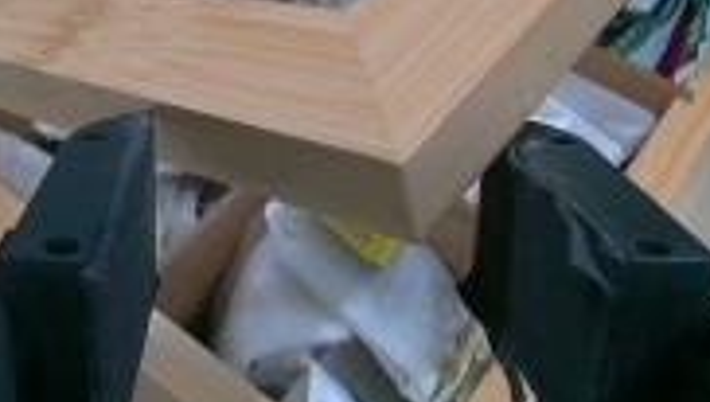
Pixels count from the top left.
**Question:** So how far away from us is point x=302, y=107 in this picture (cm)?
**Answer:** roughly 9.4 cm

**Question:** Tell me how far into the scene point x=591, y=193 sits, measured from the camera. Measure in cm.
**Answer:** roughly 8.5 cm

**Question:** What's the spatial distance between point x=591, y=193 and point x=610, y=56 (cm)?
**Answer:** roughly 16.6 cm

